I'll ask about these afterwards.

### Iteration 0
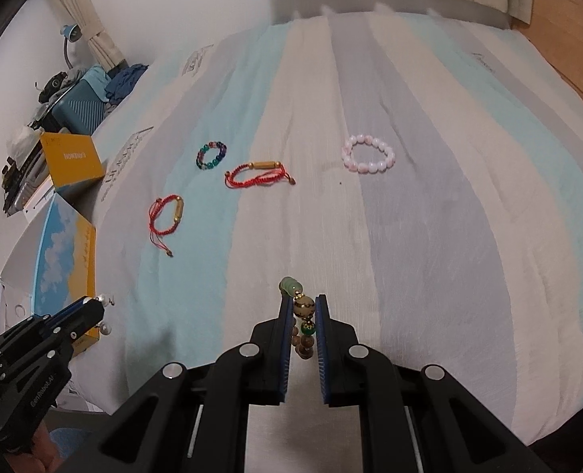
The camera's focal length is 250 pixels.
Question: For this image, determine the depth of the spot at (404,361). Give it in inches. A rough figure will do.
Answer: 7in

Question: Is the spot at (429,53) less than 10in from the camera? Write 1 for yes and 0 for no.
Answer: 0

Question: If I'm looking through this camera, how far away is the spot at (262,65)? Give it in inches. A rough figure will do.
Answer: 22in


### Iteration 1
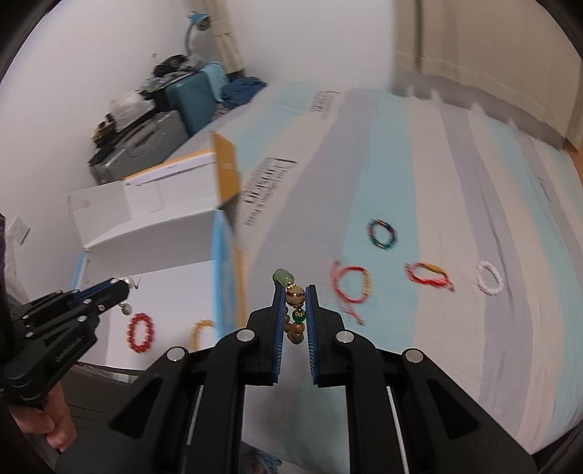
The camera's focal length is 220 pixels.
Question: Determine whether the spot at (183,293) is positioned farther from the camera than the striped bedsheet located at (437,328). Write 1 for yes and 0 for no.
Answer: 1

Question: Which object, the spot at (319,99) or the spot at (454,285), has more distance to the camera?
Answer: the spot at (319,99)

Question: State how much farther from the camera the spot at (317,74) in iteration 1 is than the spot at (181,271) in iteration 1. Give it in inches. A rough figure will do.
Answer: 22in


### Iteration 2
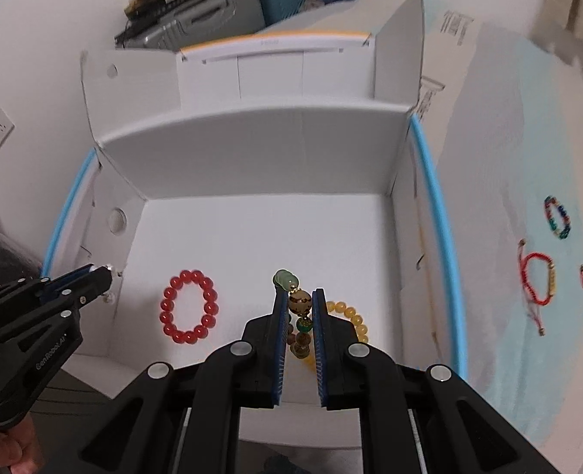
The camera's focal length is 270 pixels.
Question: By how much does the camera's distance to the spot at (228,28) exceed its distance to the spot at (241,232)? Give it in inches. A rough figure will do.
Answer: 12in

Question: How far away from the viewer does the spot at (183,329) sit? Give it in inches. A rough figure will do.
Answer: 10in

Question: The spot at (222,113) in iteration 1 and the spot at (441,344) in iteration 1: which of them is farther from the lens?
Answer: the spot at (222,113) in iteration 1

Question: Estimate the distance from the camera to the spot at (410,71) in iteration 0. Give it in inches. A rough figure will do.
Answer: 17in


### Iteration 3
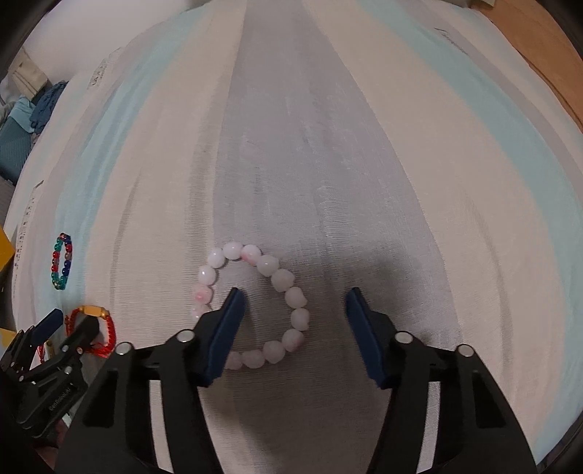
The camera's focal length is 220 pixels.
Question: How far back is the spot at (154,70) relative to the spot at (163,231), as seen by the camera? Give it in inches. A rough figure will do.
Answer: 5in


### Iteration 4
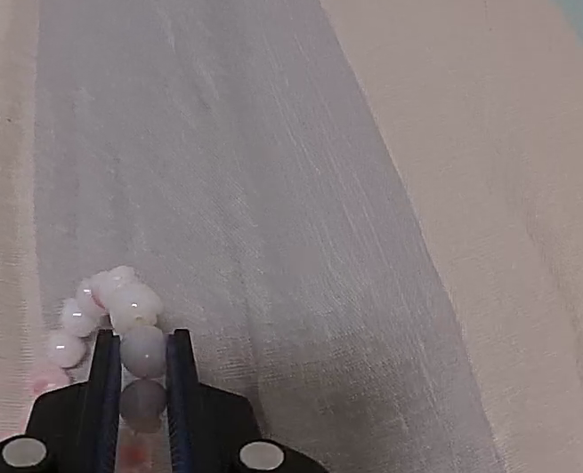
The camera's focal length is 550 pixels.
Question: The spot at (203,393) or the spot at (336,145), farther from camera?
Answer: the spot at (336,145)

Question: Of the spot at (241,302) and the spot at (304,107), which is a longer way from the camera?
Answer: the spot at (304,107)

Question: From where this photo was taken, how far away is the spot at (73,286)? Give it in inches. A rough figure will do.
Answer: 7in

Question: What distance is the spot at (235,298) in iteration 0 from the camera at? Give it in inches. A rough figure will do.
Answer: 9in


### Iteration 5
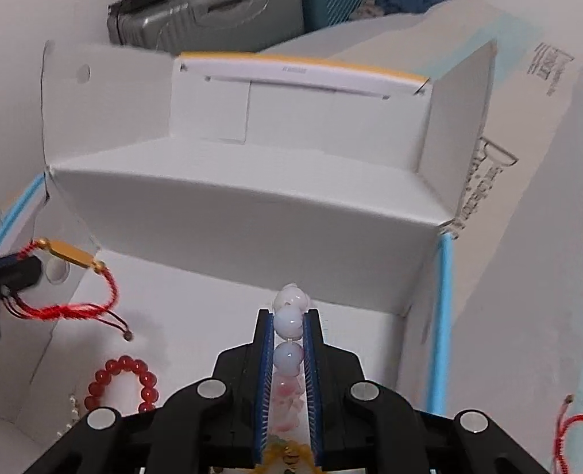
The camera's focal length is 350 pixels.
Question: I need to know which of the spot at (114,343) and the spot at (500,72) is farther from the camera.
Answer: the spot at (500,72)

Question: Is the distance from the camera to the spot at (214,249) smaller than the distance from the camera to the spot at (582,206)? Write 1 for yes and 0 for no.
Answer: 1

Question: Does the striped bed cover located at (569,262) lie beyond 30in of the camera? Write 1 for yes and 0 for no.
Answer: 0

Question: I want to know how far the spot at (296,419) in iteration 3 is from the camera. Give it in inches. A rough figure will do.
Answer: 4in

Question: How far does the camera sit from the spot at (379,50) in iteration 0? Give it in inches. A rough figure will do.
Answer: 20in

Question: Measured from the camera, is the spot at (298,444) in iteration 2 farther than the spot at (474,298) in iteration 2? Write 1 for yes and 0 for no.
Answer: 0

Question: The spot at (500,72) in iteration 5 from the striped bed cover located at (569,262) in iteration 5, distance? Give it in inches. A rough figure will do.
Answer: 20in

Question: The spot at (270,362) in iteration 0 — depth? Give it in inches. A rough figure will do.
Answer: 3in

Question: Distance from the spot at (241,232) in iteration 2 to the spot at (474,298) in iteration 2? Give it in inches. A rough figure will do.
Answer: 10in

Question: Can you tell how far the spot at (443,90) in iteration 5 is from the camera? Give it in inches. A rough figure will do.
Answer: 12in

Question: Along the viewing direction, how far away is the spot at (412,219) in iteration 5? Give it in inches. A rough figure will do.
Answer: 8in

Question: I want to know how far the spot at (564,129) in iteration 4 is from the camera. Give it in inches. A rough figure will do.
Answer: 9in

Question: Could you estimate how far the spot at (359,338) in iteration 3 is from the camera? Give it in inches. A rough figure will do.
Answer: 3in

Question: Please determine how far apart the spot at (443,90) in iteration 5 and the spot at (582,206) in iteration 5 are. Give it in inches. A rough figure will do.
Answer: 11in

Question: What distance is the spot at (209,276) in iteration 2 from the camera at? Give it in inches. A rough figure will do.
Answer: 11in

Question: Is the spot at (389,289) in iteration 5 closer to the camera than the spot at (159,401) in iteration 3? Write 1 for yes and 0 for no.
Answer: 0

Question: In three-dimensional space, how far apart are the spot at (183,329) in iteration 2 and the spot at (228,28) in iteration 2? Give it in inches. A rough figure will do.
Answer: 32in

